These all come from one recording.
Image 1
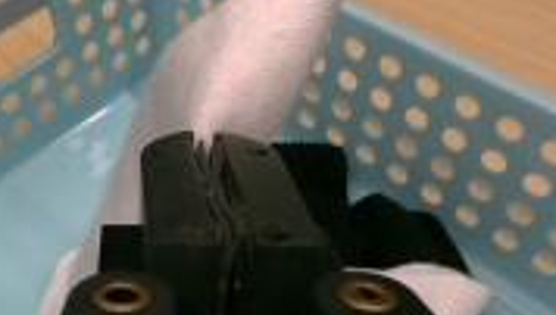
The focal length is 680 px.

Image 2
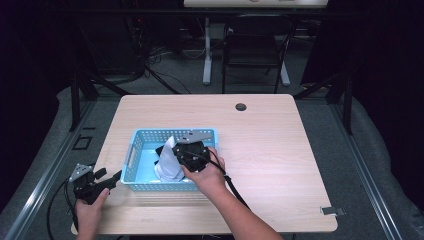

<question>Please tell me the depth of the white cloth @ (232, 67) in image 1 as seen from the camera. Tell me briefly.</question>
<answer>The depth is 127 mm.</answer>
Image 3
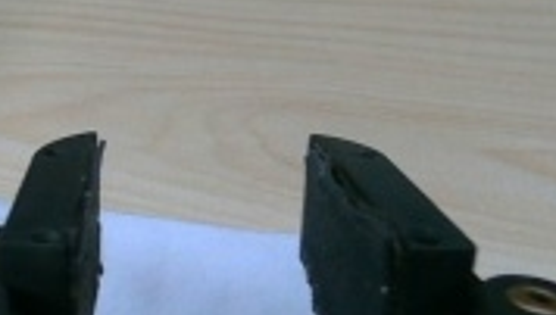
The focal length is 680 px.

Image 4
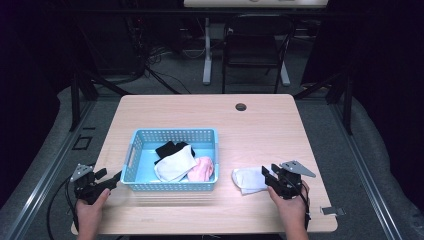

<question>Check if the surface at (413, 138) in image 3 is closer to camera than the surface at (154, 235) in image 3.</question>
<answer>no</answer>
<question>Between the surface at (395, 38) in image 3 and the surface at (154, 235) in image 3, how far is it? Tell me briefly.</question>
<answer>It's about 113 mm.</answer>
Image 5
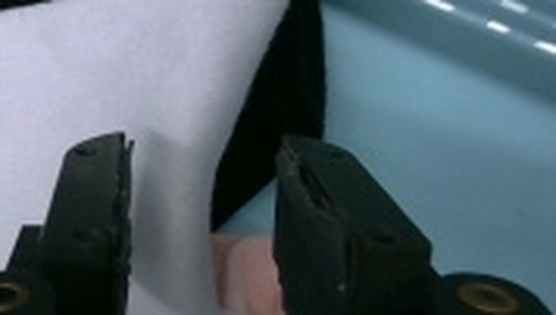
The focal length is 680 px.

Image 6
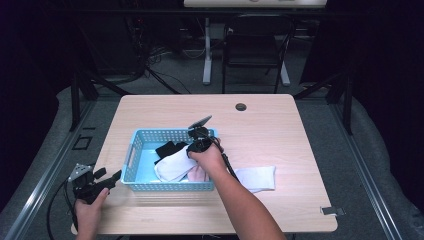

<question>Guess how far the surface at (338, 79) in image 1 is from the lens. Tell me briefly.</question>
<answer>The depth is 274 mm.</answer>
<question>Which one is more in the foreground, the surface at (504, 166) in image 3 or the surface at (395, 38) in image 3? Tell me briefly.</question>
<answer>the surface at (504, 166) in image 3</answer>
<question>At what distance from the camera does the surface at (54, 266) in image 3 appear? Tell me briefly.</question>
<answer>Approximately 70 mm.</answer>
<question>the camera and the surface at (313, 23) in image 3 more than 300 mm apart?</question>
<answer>no</answer>
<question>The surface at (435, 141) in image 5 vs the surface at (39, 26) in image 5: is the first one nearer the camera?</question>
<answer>no</answer>
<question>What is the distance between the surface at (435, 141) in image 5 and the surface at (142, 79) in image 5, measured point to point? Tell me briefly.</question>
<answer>Best guess: 69 mm.</answer>
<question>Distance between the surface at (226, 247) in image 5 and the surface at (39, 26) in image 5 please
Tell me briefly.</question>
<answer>Around 51 mm.</answer>
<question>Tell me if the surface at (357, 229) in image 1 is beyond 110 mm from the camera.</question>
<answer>yes</answer>
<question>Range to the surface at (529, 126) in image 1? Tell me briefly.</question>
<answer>233 mm.</answer>
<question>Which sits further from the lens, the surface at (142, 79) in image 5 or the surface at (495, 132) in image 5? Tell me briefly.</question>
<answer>Looks like the surface at (495, 132) in image 5.</answer>
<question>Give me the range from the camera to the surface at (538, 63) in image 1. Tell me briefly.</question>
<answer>That's 365 mm.</answer>
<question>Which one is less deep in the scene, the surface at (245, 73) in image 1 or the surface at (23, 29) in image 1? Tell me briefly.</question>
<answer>Looks like the surface at (245, 73) in image 1.</answer>
